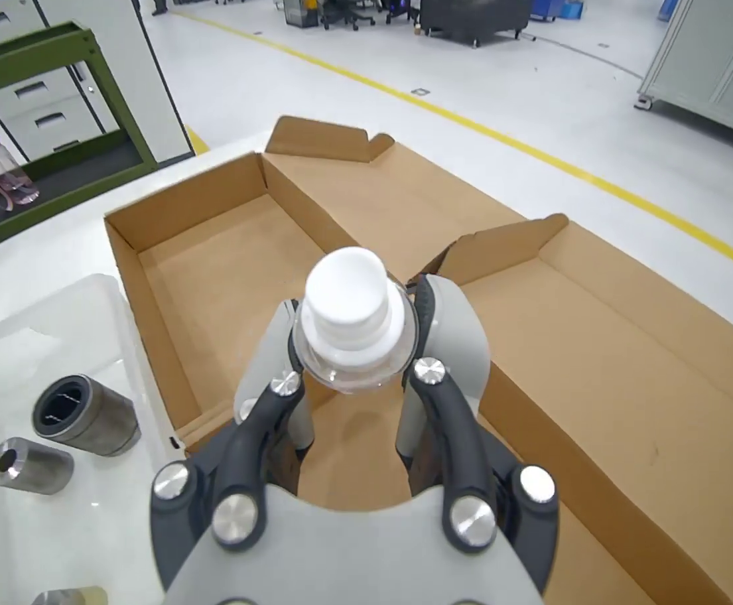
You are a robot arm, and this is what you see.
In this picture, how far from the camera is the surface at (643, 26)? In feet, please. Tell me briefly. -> The depth is 12.8 ft.
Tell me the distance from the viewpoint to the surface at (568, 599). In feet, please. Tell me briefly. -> Approximately 0.7 ft.
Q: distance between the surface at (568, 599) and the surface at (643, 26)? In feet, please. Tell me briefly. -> The distance is about 21.8 ft.
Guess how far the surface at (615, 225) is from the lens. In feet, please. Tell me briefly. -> I'd say 4.3 ft.
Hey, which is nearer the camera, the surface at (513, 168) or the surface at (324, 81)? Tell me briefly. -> The surface at (513, 168) is in front.
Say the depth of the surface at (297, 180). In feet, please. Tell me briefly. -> 1.3 ft or so.
